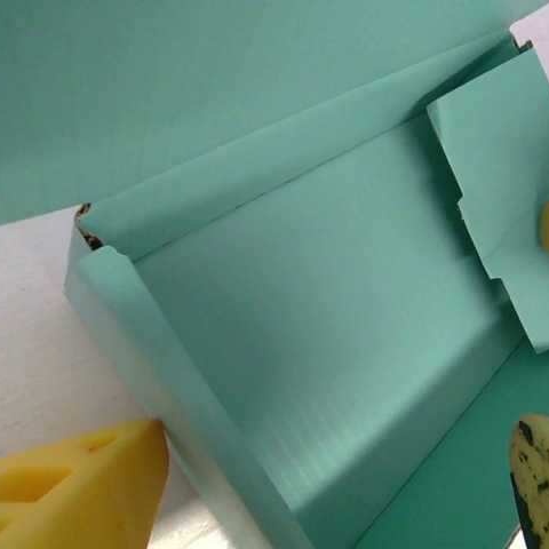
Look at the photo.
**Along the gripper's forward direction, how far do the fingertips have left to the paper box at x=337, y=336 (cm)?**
5.0 centimetres

